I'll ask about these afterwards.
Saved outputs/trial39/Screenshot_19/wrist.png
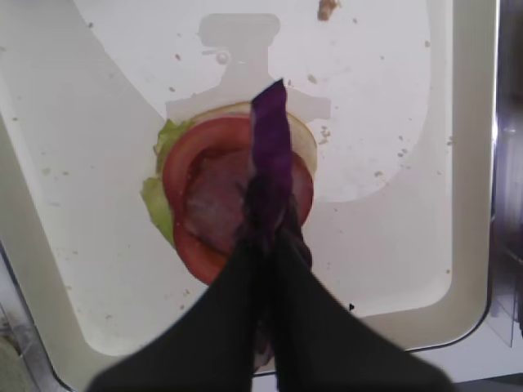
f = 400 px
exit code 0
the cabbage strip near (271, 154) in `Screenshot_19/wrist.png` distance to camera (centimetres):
11.8
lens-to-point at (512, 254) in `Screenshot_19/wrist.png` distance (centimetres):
23.2
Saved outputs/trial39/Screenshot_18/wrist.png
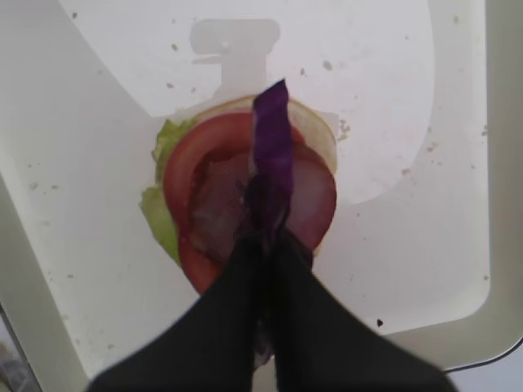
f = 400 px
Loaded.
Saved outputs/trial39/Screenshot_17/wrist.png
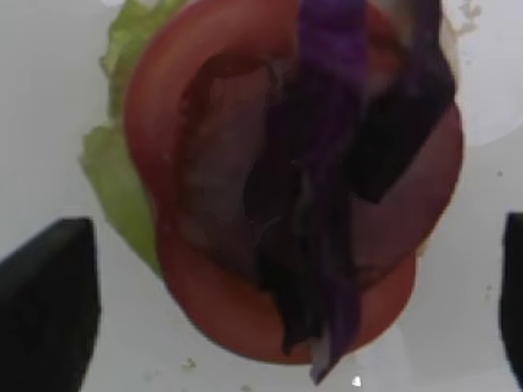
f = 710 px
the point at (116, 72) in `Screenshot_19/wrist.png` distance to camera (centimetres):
20.2
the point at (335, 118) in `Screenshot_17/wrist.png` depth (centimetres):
12.8
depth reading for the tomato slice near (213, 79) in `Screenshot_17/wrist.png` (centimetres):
14.4
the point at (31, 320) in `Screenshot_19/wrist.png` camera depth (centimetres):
22.2
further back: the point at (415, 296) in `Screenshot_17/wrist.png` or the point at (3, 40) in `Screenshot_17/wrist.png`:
point at (415, 296) in `Screenshot_17/wrist.png`
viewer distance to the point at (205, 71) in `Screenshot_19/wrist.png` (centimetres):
20.3
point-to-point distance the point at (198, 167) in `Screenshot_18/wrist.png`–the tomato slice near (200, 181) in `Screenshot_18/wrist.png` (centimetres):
0.6
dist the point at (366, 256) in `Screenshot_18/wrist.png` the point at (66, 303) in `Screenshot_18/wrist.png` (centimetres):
16.2
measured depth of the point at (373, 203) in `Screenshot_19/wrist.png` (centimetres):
23.1
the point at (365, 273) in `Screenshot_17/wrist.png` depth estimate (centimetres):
16.0
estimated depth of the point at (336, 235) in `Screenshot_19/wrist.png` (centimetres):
23.7
